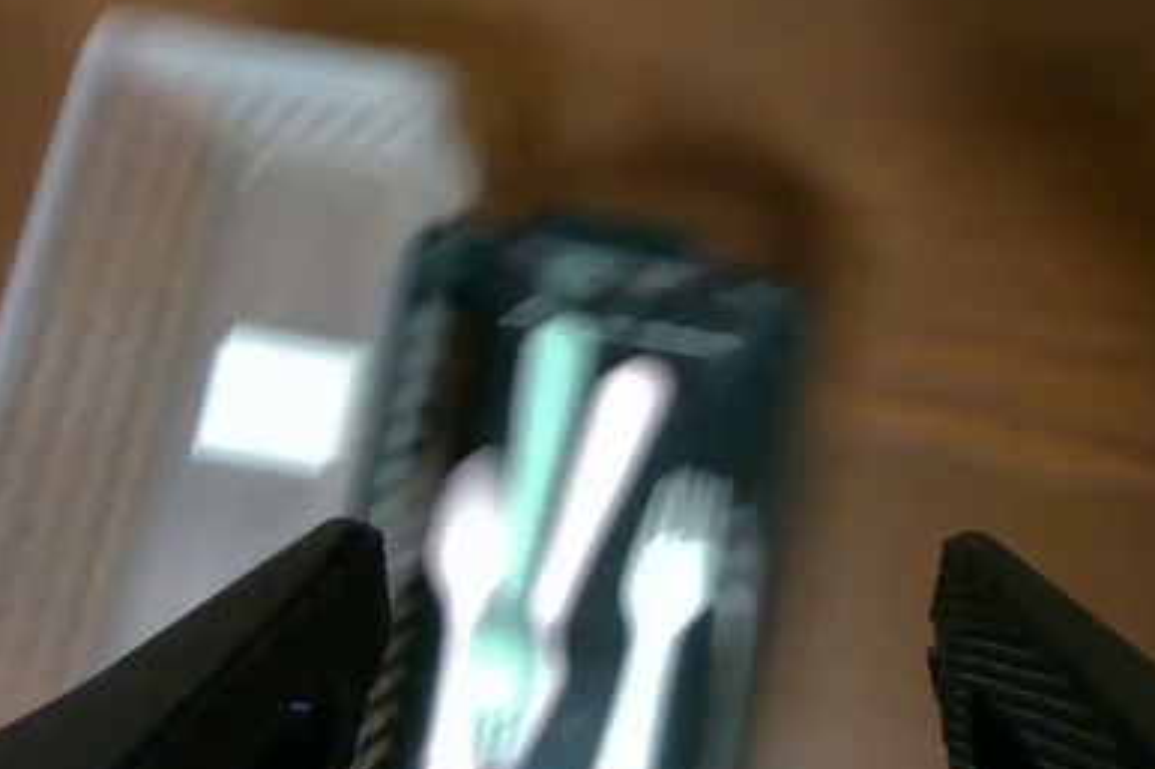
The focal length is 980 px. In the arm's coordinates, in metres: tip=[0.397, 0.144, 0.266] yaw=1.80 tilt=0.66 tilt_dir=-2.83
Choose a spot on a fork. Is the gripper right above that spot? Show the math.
Fork: at (683, 519)
Where the gripper would land: (706, 506)
Error right in the picture ≈ -0.008 m
Error up in the picture ≈ -0.004 m
Picture right, in the arm's axes = (cos(yaw), sin(yaw)) = (cos(1.80), sin(1.80)) = (-0.227, 0.974)
Picture up, in the arm's axes = (-sin(yaw), cos(yaw)) = (-0.974, -0.227)
Move = error right × picture right + error up × picture up = -0.008 × (-0.227, 0.974) + (-0.004) × (-0.974, -0.227) = (0.006, -0.007) m
Goal = tip + move = (0.397, 0.144) + (0.006, -0.007) = (0.403, 0.137) m
Length of the move = √(0.006² + (-0.007)²) = 0.009 m
Lined up (within 0.02 m)? 0.009 < 0.02, so yes
